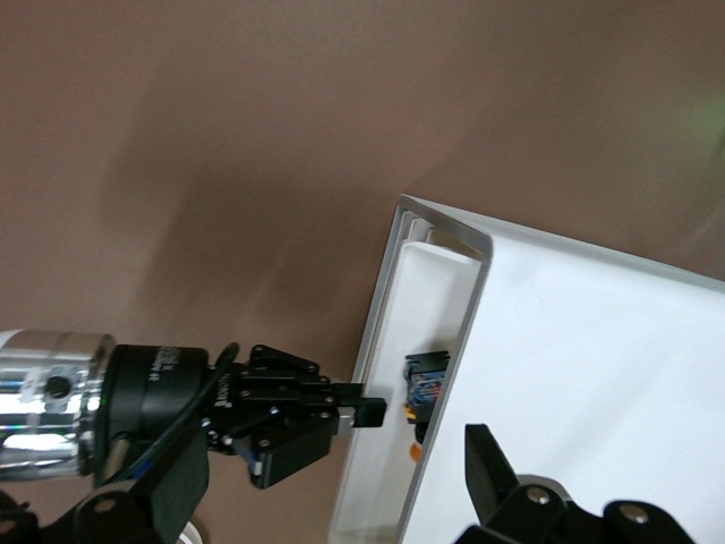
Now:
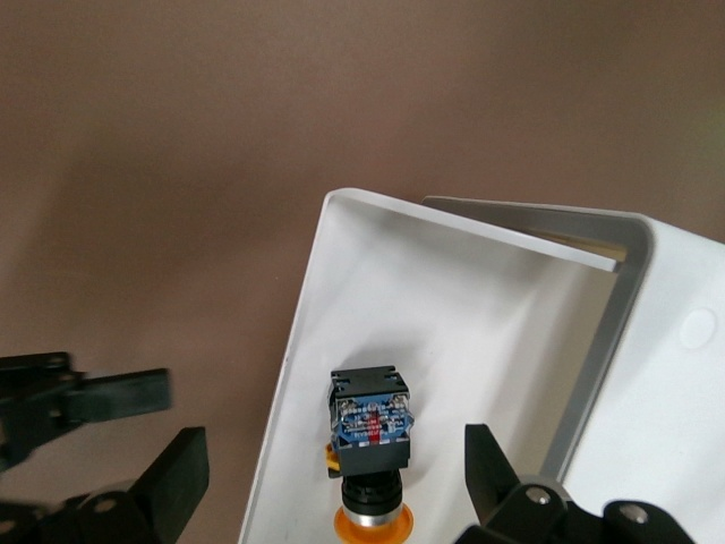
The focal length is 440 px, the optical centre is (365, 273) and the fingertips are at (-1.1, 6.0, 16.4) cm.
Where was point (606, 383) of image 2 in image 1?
[467, 345]
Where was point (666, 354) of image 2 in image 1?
[508, 324]
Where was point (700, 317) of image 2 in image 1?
[529, 299]
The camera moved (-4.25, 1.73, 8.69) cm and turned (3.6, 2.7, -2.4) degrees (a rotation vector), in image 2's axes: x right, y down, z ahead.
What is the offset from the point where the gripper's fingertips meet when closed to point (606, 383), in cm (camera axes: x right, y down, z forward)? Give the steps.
Match in image 1: (467, 345)
Lens distortion: small
With the camera's turn undone = (467, 345) rotated by (-3.6, -2.7, 2.4) degrees = (443, 377)
Parallax in x = 443 − 606 = -163 px
Pixels from centre = 443 − 365 = 78 px
Depth = (focal length × move right − pixels from centre × move ahead) ÷ parallax = (440 × (-4.25) − 78 × 8.69) ÷ (-163) = (-1870 − 677.82) ÷ (-163) = -2547.82 ÷ (-163) = 15.6 cm
Right of the camera ≈ 8.7 cm
Down from the camera ≈ 3.9 cm
Offset = (right, down, depth) − fingertips = (8.7, 3.9, 15.6) − (-1.1, 6.0, 16.4) = (9.8, -2.1, -0.8) cm
Would the fingertips close on that exact spot? no
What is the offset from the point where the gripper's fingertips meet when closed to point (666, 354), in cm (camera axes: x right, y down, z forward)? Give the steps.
Match in image 1: (508, 324)
Lens distortion: small
With the camera's turn undone = (508, 324) rotated by (-3.6, -2.7, 2.4) degrees = (484, 357)
Parallax in x = 484 − 666 = -182 px
Pixels from centre = 484 − 365 = 119 px
Depth = (focal length × move right − pixels from centre × move ahead) ÷ parallax = (440 × (-4.25) − 119 × 8.69) ÷ (-182) = (-1870 − 1034.11) ÷ (-182) = -2904.11 ÷ (-182) = 16.0 cm
Right of the camera = (x − centre x) × depth ÷ focal length = (666 − 365) × 16.0 ÷ 440 = 10.9 cm
Down from the camera = (y − centre y) × depth ÷ focal length = (354 − 273) × 16.0 ÷ 440 = 2.9 cm
Offset = (right, down, depth) − fingertips = (10.9, 2.9, 16.0) − (-1.1, 6.0, 16.4) = (12.0, -3.1, -0.4) cm
Would the fingertips close on that exact spot? no
